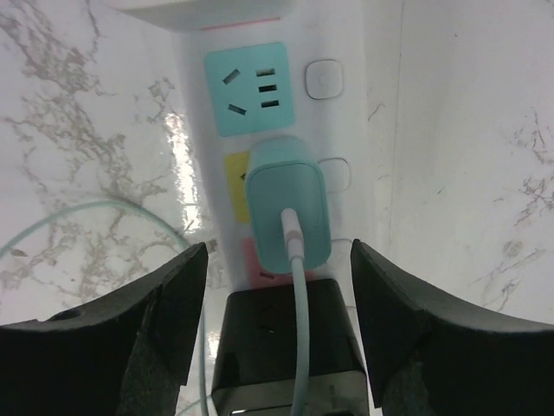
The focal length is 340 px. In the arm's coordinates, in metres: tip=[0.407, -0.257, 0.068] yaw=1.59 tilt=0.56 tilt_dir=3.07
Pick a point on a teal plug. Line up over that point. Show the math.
Teal plug: pixel (283, 177)
Where the gripper would land: (278, 251)
Error right in the image ~ 0.002 m
Error up in the image ~ 0.035 m
Image right, in the arm's axes = (cos(yaw), sin(yaw)) = (cos(1.59), sin(1.59)) = (-0.019, 1.000)
Image up, in the arm's axes = (-sin(yaw), cos(yaw)) = (-1.000, -0.019)
Move = error right * image right + error up * image up = 0.002 * (-0.019, 1.000) + 0.035 * (-1.000, -0.019) = (-0.035, 0.001) m
Goal = tip + move = (0.407, -0.257) + (-0.035, 0.001) = (0.372, -0.256) m
Length of the move = sqrt((-0.035)**2 + 0.001**2) = 0.035 m
Lined up to begin with (within 0.02 m)? 0.035 >= 0.02, so no
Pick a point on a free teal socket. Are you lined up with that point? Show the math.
Free teal socket: pixel (248, 78)
Where the gripper would land: (278, 251)
Error right in the image ~ -0.013 m
Error up in the image ~ 0.074 m
Image right, in the arm's axes = (cos(yaw), sin(yaw)) = (cos(1.59), sin(1.59)) = (-0.019, 1.000)
Image up, in the arm's axes = (-sin(yaw), cos(yaw)) = (-1.000, -0.019)
Move = error right * image right + error up * image up = -0.013 * (-0.019, 1.000) + 0.074 * (-1.000, -0.019) = (-0.074, -0.014) m
Goal = tip + move = (0.407, -0.257) + (-0.074, -0.014) = (0.333, -0.271) m
Length of the move = sqrt((-0.074)**2 + (-0.014)**2) = 0.075 m
Lined up (within 0.02 m)? 0.075 >= 0.02, so no
